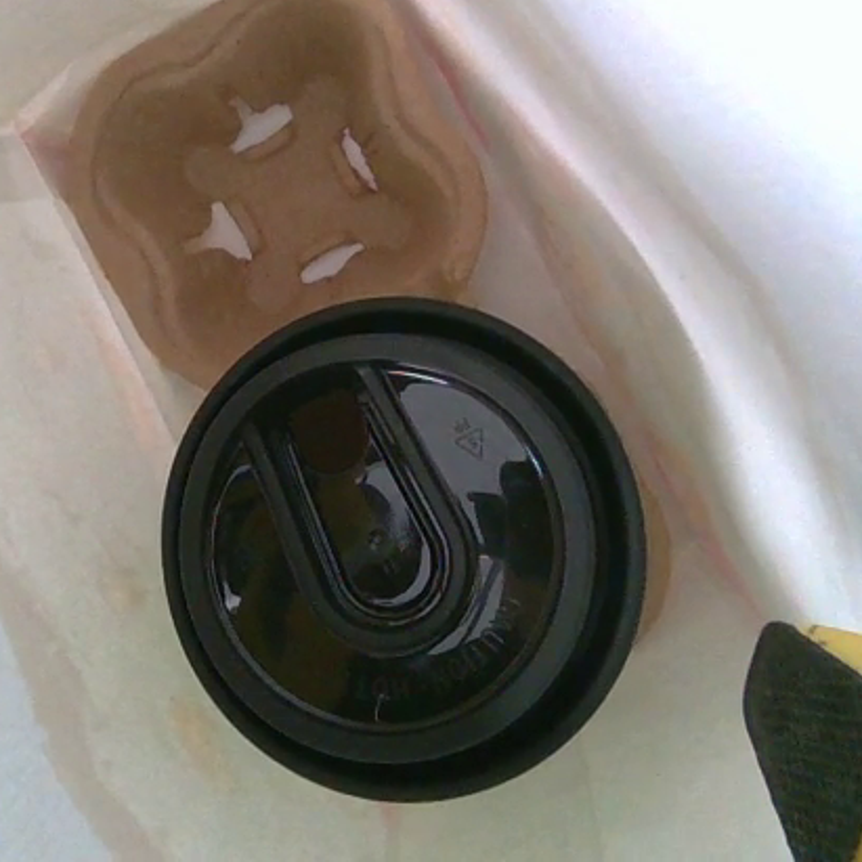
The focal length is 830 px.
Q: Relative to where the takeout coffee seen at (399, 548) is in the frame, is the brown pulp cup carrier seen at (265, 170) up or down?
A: up
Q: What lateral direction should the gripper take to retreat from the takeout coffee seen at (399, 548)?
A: left
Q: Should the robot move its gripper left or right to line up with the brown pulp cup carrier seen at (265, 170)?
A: left
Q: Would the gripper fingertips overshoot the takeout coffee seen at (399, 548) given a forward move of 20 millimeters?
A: no
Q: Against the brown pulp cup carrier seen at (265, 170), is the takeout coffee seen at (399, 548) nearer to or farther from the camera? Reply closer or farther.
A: closer
